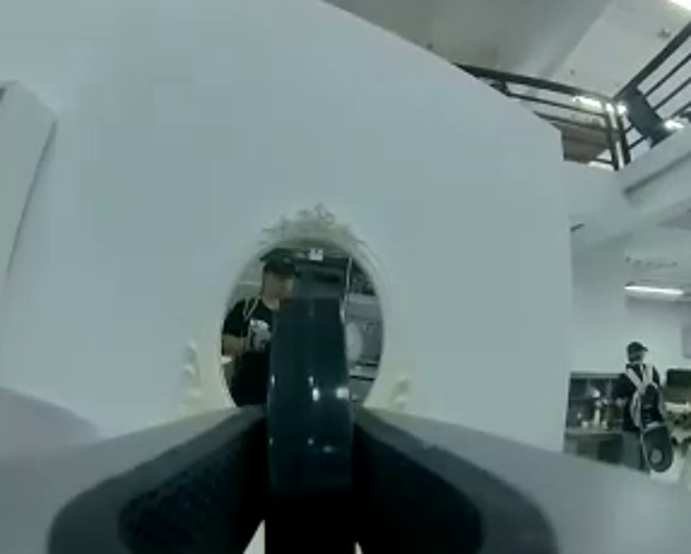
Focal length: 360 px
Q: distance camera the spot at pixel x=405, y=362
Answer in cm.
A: 99.3 cm
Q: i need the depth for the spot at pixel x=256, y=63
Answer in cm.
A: 111.5 cm
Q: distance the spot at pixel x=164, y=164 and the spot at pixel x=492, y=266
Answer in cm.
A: 107.3 cm
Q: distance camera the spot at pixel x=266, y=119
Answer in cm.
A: 107.6 cm
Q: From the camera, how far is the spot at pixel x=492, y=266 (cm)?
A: 106.6 cm
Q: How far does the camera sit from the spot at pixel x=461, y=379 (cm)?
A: 100.7 cm
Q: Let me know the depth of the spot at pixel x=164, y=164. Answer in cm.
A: 104.7 cm
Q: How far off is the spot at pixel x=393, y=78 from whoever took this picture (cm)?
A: 113.7 cm
